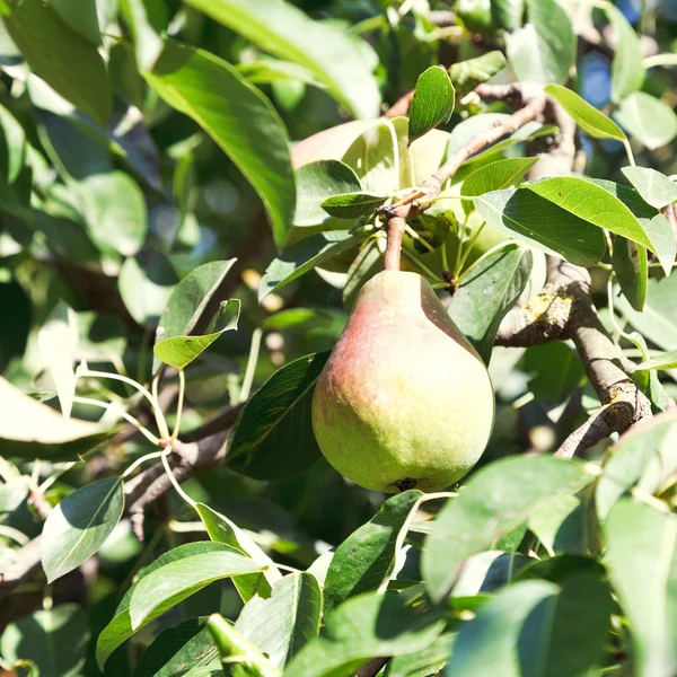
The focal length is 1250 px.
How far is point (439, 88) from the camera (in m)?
0.516
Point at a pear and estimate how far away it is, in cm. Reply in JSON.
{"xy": [402, 392], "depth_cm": 47.2}
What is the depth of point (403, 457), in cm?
47.4
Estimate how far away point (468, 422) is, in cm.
48.0
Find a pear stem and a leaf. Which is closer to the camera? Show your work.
Pear stem: at (394, 243), depth ≈ 52.5 cm
Leaf: at (231, 124), depth ≈ 45.1 cm
Depths: 45.1 < 52.5
Answer: leaf
